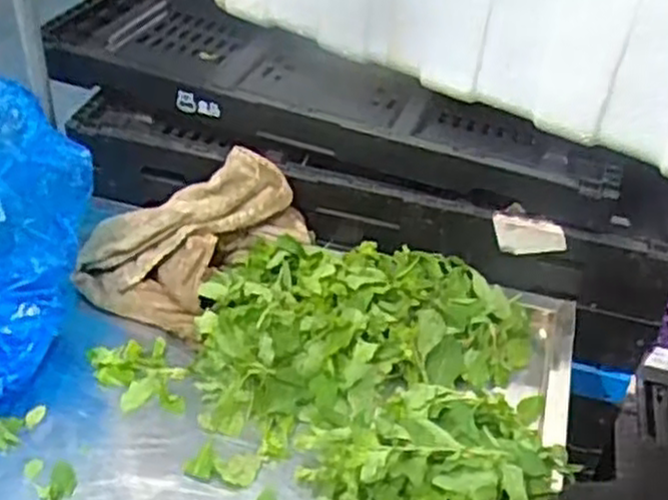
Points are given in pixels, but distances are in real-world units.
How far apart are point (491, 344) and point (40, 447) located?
37.0 cm

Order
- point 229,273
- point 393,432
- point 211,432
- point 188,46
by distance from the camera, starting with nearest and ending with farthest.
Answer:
point 393,432
point 211,432
point 229,273
point 188,46

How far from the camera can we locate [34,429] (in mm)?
628

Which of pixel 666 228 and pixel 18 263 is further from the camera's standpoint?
pixel 666 228

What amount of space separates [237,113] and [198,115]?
42mm

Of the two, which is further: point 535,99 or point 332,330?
point 535,99

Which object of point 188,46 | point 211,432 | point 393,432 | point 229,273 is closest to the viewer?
point 393,432

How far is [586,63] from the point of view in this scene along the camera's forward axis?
0.808m

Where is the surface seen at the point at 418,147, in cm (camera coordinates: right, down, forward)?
(7.6, -9.2, 72.1)

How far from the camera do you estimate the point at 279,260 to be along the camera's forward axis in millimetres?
710

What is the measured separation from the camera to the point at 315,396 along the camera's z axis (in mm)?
660

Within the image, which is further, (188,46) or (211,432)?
(188,46)

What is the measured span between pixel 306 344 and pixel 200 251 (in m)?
0.127

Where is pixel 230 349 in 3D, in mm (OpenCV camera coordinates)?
(-83, 81, 655)

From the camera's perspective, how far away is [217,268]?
0.723m

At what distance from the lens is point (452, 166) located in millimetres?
721

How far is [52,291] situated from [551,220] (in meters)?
0.428

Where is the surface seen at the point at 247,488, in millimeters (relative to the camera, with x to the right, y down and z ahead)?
(-63, 177, 598)

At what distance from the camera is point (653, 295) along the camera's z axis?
734 mm

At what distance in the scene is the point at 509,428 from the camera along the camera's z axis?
57.6cm

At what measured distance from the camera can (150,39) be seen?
0.839m

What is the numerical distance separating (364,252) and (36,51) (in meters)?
0.346

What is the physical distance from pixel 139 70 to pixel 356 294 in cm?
30.7
